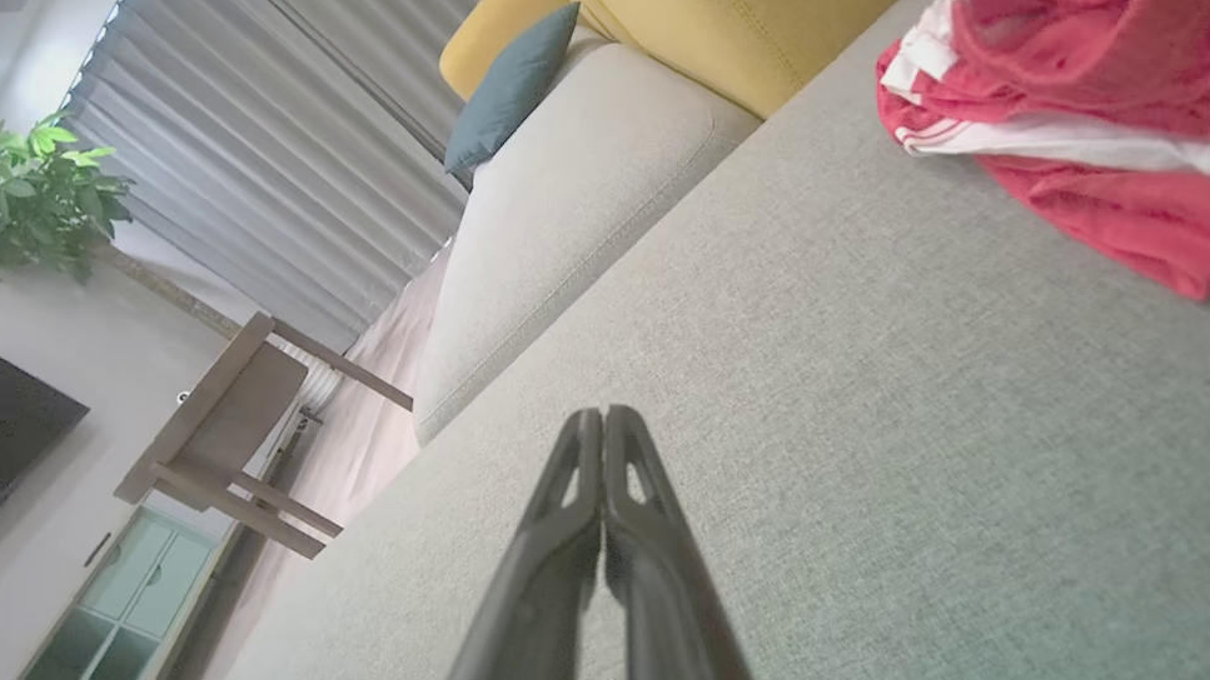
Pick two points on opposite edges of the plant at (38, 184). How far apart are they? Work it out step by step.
Actual span ≈ 71.0 cm
Edges: (36, 266), (40, 121)
Span in the image = √((40 - 36)² + (266 - 121)²) = 145 px
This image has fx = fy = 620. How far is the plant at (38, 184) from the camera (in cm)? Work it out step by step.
Depth = focal length × actual span / span in the image = 620 × 71.0 / 145 = 303.6 cm
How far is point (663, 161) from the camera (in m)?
0.649
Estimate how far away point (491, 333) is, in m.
0.727
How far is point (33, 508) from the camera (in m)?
2.323
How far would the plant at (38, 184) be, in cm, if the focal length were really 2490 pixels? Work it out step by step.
Depth = focal length × actual span / span in the image = 2490 × 71.0 / 145 = 1219.2 cm
